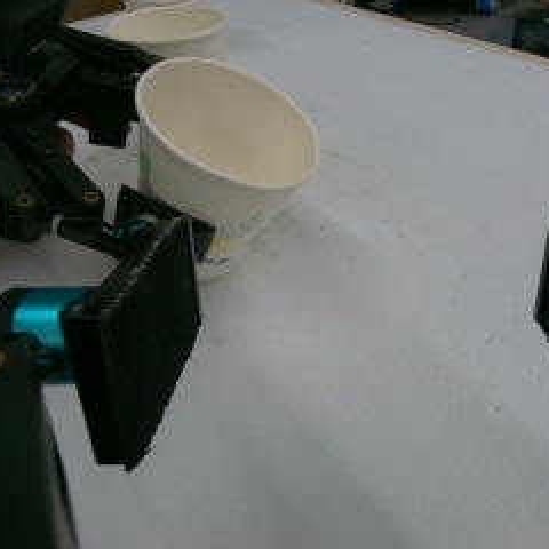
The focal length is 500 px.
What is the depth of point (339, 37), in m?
0.514
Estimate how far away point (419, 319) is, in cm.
22.7
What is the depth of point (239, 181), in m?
0.186
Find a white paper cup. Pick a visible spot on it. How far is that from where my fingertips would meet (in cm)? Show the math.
Where the fingertips would meet: pixel (368, 302), depth ≈ 11.2 cm
White paper cup: pixel (229, 142), depth ≈ 23.5 cm
Ahead = object depth - fingertip depth = 23.5 - 11.2 = 12.3 cm
Right of the fingertips ≈ -5.6 cm
Down from the fingertips ≈ -6.8 cm
Straight-line distance = √(ahead² + right² + down²) = √(12.3² + (-5.6)² + (-6.8)²) = 15.1 cm
